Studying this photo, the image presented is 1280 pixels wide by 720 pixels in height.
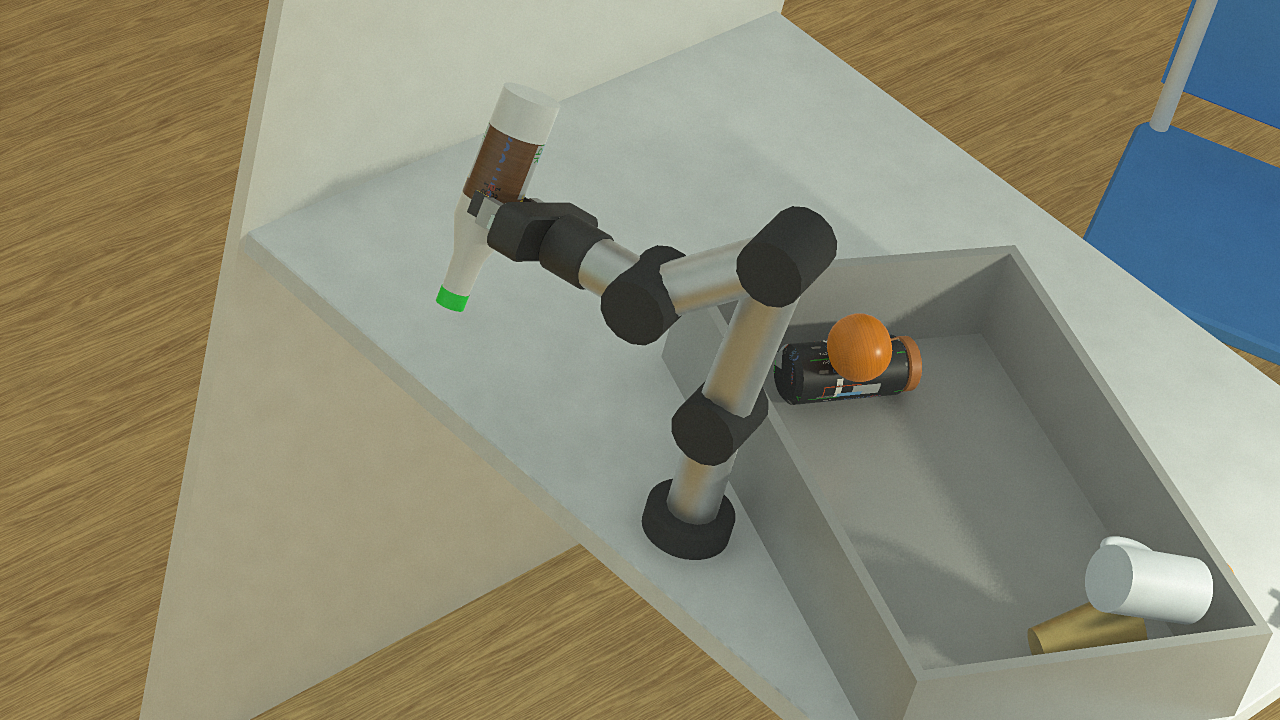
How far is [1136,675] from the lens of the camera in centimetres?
347.0

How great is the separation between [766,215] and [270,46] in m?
0.670

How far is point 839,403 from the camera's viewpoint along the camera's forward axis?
381.7cm

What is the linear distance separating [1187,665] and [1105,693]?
0.292 feet

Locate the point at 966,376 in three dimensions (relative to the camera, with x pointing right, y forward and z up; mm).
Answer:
(359, 3900, -18)

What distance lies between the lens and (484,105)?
4.018 meters

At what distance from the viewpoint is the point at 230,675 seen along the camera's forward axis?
172.34 inches

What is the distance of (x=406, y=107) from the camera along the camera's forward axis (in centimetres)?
390.5

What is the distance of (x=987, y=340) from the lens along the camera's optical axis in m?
3.952

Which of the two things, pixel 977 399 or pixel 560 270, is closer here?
pixel 560 270

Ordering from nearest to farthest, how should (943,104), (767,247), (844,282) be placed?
1. (767,247)
2. (844,282)
3. (943,104)

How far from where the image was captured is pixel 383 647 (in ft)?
15.175

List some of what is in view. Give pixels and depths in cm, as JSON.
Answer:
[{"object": "mug", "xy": [1147, 582], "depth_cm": 346.2}]

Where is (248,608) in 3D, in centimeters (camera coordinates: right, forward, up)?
(-47.5, 431.1, -30.2)

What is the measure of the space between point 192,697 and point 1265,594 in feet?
4.462

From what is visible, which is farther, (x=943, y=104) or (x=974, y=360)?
(x=943, y=104)

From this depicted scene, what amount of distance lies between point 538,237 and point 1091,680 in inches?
27.11

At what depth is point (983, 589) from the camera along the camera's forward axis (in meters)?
3.640
